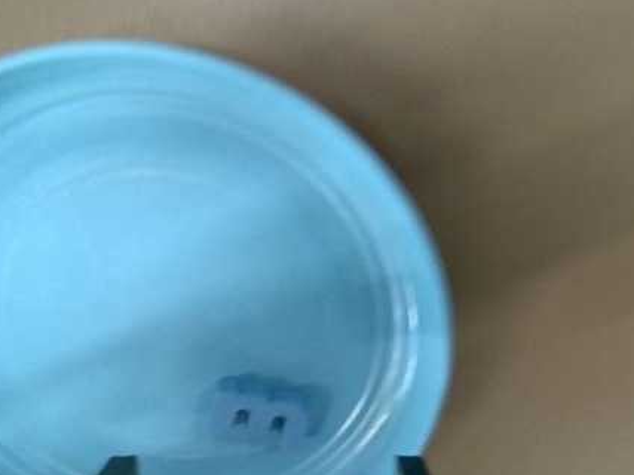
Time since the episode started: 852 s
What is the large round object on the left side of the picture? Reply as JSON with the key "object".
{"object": "plate"}
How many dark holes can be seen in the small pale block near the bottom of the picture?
There are two dark holes in it.
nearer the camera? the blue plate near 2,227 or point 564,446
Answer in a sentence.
Of the blue plate near 2,227 and point 564,446, the lower depth value goes to the blue plate near 2,227.
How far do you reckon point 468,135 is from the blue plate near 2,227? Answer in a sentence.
The segment joining point 468,135 and the blue plate near 2,227 has a length of 15.3 cm.
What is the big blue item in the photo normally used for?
Serving or holding food
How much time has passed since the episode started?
852 seconds have passed since the episode started.
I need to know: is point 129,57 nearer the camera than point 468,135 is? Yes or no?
yes
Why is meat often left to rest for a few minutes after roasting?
Resting helps the meat keep its juices when it is cut.
